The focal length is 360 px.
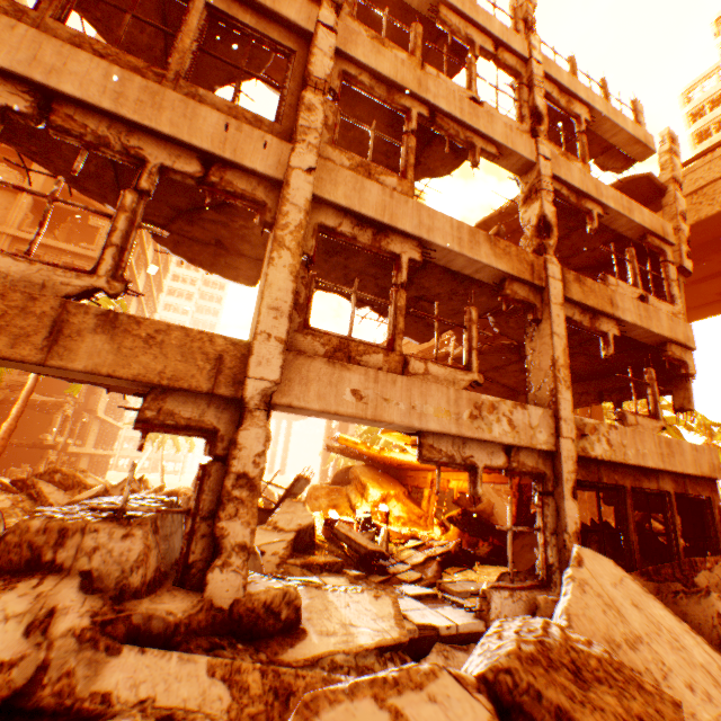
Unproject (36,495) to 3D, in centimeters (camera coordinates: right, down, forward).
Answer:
(-722, 300, 804)

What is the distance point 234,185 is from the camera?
185 inches

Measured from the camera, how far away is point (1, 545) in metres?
3.03

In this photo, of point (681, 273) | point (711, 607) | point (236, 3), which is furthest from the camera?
point (681, 273)

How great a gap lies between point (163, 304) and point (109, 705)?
7178 cm

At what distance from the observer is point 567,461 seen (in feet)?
19.1

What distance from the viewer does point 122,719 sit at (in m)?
2.38

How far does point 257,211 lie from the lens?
4.83 m

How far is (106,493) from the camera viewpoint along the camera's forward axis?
276 inches

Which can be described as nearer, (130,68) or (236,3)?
(130,68)

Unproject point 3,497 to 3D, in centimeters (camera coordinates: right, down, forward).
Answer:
(-765, 294, 774)

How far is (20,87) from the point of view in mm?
3885

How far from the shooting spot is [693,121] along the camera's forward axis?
133 ft

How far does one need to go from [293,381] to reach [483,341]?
556 inches

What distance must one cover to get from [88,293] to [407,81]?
6.36 m

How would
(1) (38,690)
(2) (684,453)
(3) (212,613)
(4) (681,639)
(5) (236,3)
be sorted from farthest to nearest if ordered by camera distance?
1. (2) (684,453)
2. (5) (236,3)
3. (4) (681,639)
4. (3) (212,613)
5. (1) (38,690)

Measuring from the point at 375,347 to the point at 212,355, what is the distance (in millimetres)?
2134

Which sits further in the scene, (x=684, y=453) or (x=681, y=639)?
(x=684, y=453)

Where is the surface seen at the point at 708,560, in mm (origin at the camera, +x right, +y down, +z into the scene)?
(5340, 3072, 5539)

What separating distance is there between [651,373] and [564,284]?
3.03 m

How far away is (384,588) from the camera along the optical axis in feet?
19.5

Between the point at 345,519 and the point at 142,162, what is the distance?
1277 centimetres

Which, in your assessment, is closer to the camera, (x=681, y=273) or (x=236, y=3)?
(x=236, y=3)
